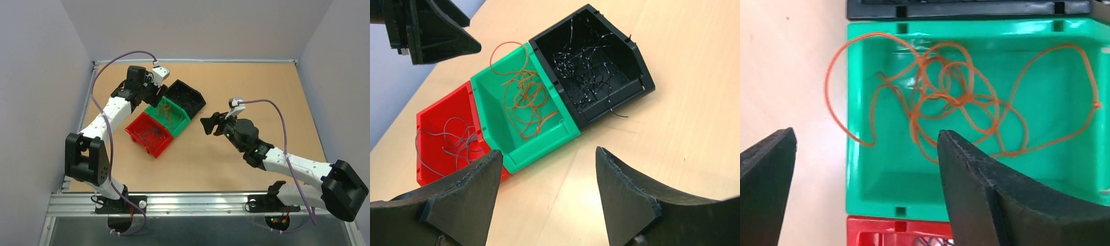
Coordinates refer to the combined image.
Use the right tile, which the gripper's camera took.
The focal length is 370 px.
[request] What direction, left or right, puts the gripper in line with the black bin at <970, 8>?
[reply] Right.
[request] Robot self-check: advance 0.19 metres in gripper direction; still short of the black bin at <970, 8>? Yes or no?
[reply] No.
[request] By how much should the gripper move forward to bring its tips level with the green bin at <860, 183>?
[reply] 0.02 metres.
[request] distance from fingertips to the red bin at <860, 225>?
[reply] 0.11 metres.
